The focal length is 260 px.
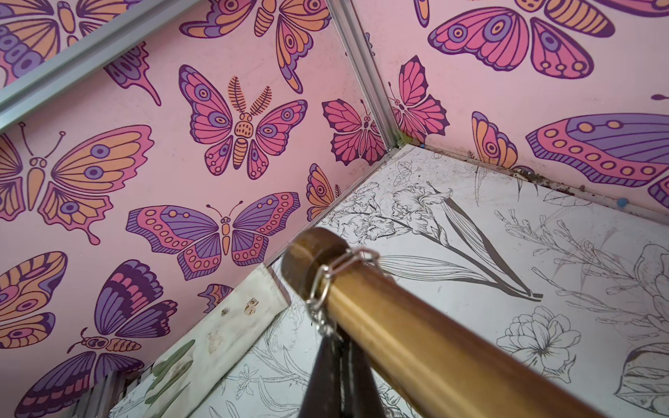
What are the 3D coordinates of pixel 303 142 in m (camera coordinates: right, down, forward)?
(-0.062, -0.128, 0.535)

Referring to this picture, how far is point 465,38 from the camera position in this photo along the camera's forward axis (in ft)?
1.09

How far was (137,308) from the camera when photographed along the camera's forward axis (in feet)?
1.66

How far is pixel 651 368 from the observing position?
20.0 cm

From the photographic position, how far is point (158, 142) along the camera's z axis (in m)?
0.42

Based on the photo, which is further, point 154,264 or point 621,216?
point 154,264

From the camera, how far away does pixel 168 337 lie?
1.827 feet

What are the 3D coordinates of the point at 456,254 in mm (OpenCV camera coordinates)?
(157, 54, 338)

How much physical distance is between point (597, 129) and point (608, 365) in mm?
217

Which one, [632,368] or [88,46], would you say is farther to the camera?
[88,46]

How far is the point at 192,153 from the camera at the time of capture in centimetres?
45.4

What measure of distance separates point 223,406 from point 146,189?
0.33m

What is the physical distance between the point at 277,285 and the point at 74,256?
321 mm

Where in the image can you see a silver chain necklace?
[323, 285]

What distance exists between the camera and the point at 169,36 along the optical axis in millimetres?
385

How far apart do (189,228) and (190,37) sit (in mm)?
296

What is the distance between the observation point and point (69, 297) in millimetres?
448

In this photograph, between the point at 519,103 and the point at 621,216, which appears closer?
the point at 621,216
